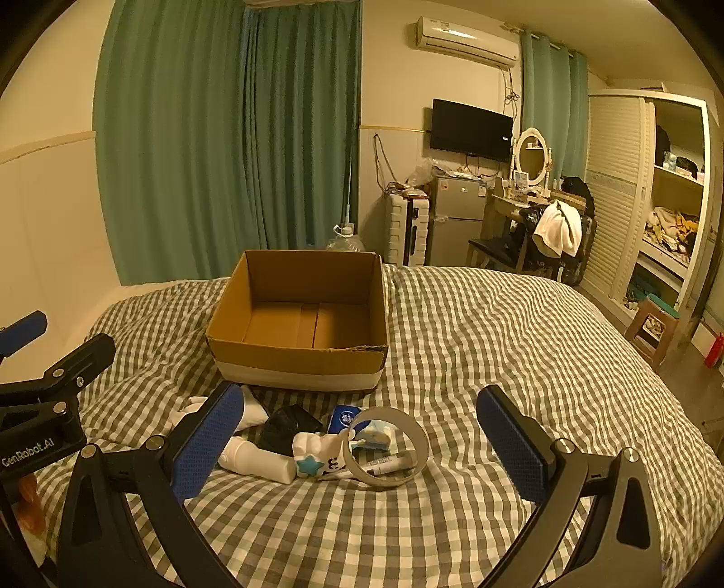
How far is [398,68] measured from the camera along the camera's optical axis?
1.616 m

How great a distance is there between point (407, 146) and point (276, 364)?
214.8cm

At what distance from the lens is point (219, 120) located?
4.529 ft

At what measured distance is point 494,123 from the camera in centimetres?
175.6

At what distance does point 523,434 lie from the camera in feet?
0.229

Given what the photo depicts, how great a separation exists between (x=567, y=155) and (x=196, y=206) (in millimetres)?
3027

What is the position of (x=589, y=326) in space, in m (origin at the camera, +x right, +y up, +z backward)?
(0.524, -0.052, -0.483)

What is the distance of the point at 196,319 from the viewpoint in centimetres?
45.4

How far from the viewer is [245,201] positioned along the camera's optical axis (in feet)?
6.526

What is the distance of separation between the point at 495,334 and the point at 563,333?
0.190 m

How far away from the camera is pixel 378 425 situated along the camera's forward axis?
0.299 m

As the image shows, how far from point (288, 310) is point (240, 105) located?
210.1cm

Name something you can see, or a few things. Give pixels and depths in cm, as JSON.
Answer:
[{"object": "bed", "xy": [521, 344], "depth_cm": 43.6}]

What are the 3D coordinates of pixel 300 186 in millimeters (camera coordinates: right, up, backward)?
(-502, 966, -2114)

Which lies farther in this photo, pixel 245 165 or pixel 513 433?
pixel 245 165

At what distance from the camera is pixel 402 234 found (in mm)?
1888

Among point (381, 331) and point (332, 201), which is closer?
point (381, 331)

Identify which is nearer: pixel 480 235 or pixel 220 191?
pixel 220 191
